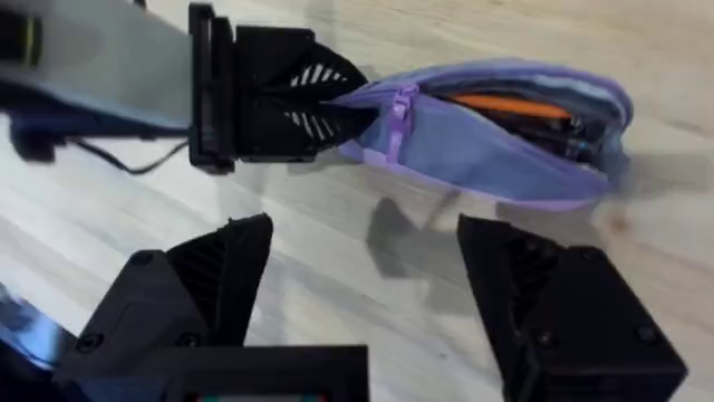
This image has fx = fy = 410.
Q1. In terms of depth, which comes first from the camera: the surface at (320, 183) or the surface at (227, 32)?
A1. The surface at (227, 32)

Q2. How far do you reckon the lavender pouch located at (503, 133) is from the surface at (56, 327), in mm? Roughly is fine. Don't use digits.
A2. Six hundred fourteen millimetres

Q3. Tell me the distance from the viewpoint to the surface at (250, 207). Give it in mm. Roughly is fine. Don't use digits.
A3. Four hundred twenty-nine millimetres

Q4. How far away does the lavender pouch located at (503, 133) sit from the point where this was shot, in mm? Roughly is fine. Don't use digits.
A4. Two hundred fifty-nine millimetres

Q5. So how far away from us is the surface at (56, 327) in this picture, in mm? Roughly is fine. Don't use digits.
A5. Five hundred forty-five millimetres

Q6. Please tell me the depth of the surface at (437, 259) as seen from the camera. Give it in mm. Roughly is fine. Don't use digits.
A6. Three hundred sixty-two millimetres

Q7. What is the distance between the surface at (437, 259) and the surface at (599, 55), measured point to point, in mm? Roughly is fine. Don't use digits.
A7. Two hundred nine millimetres

